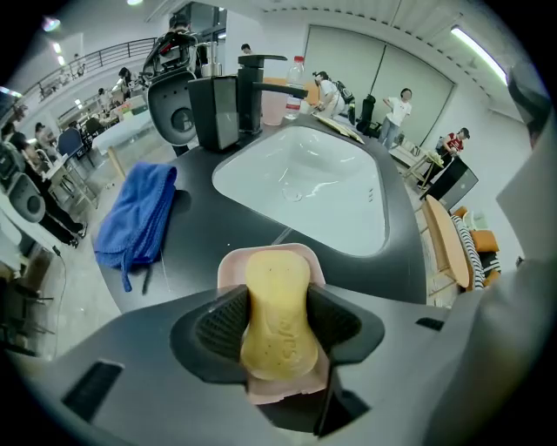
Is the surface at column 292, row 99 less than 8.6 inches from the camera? no
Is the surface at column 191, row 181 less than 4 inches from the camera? no
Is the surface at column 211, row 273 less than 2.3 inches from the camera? no
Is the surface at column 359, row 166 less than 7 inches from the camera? no
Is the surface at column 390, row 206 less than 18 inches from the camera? yes
